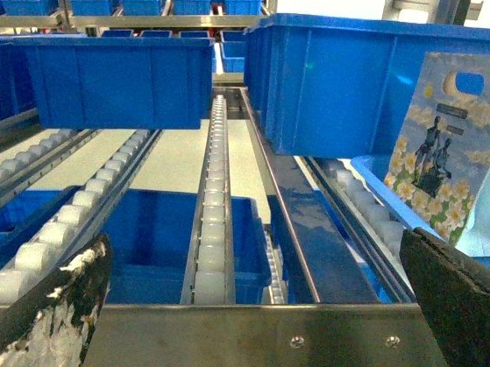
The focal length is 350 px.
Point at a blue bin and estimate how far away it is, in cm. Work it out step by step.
Location: (135, 82)
Opposite edges: (32, 81), (211, 81)
Size in pixels = 211 - 32 = 179 px
Actual size ≈ 33.1 cm
Distance = focal length · actual size / size in pixels = 350 · 33.1 / 179 = 64.7 cm
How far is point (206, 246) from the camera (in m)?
0.316
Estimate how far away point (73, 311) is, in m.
0.078
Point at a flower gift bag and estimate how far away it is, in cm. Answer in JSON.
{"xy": [444, 156], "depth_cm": 30.1}
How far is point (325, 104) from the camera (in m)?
0.440
